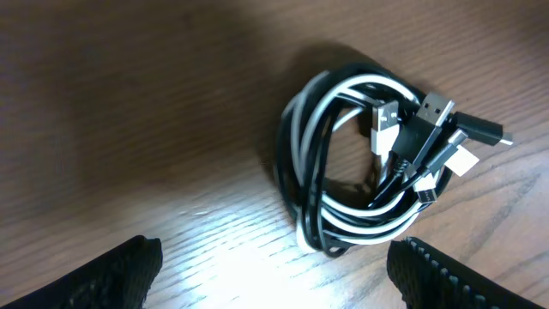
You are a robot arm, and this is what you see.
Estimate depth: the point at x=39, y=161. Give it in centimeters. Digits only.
11.7
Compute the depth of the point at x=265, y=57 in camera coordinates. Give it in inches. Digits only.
5.4
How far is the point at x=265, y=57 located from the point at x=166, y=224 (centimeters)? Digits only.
9.5
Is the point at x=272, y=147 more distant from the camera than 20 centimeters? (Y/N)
N
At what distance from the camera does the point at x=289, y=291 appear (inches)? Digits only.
6.1
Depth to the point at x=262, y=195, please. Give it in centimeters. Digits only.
14.5
